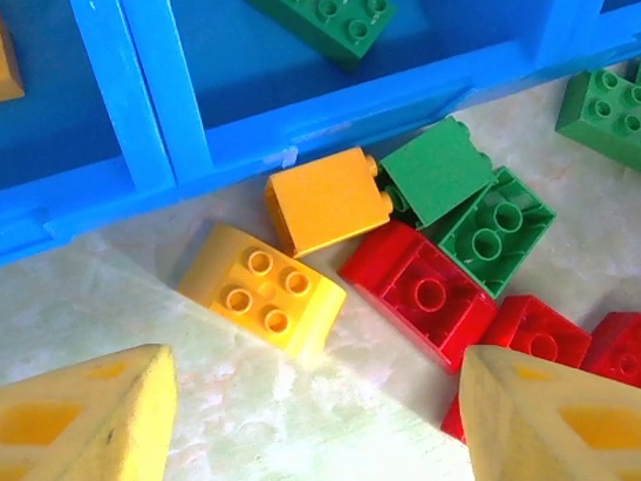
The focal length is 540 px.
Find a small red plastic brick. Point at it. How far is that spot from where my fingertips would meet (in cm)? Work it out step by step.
Where the fingertips would meet: pixel (317, 339), depth: about 9.5 cm
Small red plastic brick: pixel (398, 270), depth: about 21.2 cm
Forward = object depth - fingertip depth = 21.2 - 9.5 = 11.7 cm
Right of the fingertips: about 3.3 cm
Down from the fingertips: about 0.9 cm
Distance = sqrt(forward^2 + right^2 + down^2) = sqrt(11.7^2 + 3.3^2 + 0.9^2) = 12.2 cm
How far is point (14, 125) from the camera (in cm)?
21.9
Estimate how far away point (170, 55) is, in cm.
14.1
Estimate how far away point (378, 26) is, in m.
0.24
